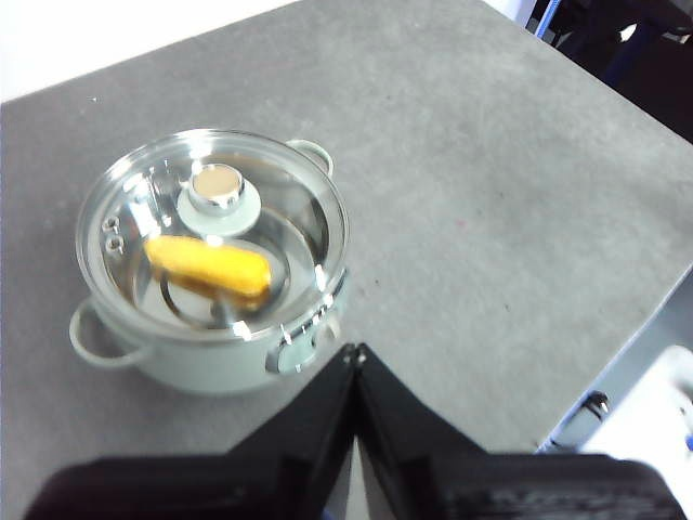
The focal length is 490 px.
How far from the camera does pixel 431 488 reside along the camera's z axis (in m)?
0.055

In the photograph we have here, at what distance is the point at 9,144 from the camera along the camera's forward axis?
0.649m

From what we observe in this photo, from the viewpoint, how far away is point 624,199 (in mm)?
746

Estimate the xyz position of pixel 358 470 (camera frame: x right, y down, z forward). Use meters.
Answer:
(0.004, 0.209, 0.491)

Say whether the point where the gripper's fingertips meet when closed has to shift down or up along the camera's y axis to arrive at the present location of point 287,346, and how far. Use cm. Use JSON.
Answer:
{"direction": "down", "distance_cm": 5.1}

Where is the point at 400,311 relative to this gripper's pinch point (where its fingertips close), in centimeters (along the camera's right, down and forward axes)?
(5.5, 3.5, 46.0)

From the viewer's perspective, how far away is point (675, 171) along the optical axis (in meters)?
0.795

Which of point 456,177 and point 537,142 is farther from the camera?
point 537,142

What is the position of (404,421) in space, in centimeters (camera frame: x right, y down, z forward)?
(0.9, 2.9, 8.9)

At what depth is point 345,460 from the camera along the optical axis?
121mm

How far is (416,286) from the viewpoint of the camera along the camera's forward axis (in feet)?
2.019

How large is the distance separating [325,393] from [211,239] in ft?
1.172

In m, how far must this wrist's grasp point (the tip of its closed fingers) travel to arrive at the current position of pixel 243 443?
0.053

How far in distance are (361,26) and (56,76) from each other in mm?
506

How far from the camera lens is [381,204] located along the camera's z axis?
2.234 ft

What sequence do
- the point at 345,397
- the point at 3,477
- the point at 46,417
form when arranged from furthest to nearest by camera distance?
the point at 46,417 → the point at 3,477 → the point at 345,397

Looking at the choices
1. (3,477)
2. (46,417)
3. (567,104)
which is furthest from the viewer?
(567,104)

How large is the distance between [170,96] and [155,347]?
46.7 centimetres

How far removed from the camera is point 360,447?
13.2cm

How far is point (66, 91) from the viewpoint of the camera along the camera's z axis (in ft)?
2.329

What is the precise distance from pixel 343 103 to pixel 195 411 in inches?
20.11

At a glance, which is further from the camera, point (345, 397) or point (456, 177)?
point (456, 177)

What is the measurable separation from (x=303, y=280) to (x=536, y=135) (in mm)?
483

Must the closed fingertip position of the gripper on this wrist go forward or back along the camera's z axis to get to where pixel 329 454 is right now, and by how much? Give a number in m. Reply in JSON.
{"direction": "back", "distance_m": 0.043}

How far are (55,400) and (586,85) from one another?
0.937 meters

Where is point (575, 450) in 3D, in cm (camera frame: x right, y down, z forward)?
(24.0, 20.6, 53.6)

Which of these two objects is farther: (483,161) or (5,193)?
(483,161)
